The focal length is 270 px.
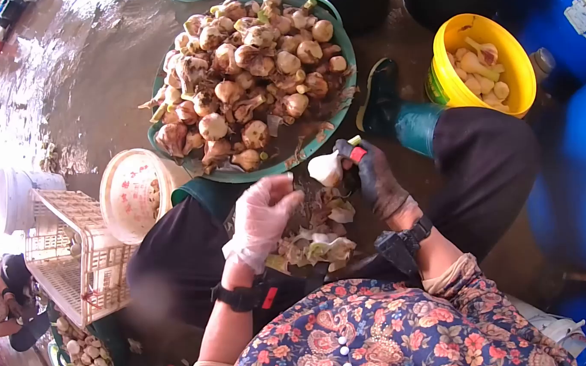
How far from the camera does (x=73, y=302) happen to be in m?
0.635

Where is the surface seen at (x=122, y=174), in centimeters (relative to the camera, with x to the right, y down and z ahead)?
(-50.0, -3.6, 66.4)

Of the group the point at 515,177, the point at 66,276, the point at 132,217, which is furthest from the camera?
the point at 66,276

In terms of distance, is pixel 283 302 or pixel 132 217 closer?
pixel 283 302

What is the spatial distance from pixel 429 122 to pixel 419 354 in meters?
0.450

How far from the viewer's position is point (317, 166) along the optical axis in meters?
0.393

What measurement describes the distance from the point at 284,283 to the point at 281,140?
0.437 m

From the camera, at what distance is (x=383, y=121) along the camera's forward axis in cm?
61.4

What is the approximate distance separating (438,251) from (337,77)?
0.434 meters

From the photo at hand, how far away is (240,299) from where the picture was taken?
0.328 metres

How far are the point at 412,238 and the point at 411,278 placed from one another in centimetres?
6.1

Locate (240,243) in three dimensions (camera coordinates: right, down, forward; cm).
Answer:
(-7.0, 7.9, 34.2)

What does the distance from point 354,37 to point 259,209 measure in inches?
33.33

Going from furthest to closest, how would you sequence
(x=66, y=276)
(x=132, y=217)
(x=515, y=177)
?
1. (x=66, y=276)
2. (x=132, y=217)
3. (x=515, y=177)

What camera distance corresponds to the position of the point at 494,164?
1.051ft

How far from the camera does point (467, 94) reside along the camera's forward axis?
0.424 metres

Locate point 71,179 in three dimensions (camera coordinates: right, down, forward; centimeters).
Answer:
(-105.8, -4.2, 94.4)

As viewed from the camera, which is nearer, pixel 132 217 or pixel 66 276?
pixel 132 217

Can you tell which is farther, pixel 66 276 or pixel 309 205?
pixel 66 276

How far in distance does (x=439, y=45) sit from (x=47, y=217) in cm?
146.7

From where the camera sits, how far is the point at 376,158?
1.193ft

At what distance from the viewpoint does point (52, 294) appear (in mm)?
617

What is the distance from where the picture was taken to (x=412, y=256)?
0.321 meters
